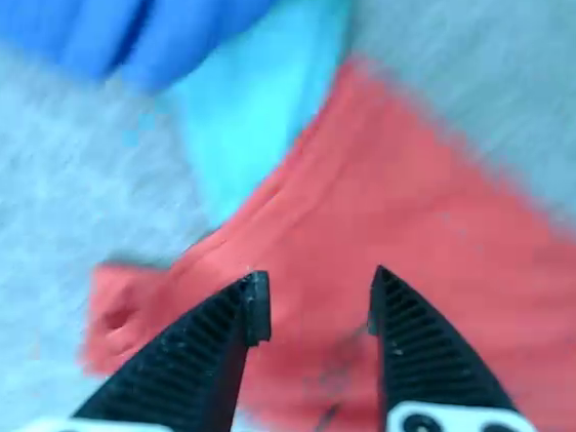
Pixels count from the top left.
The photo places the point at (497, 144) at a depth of 18.5cm.
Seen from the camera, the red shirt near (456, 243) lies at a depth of 20.5cm.
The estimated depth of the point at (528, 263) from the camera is 21.2cm.
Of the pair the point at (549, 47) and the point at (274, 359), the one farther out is the point at (274, 359).
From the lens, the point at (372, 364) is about 23.0cm away.
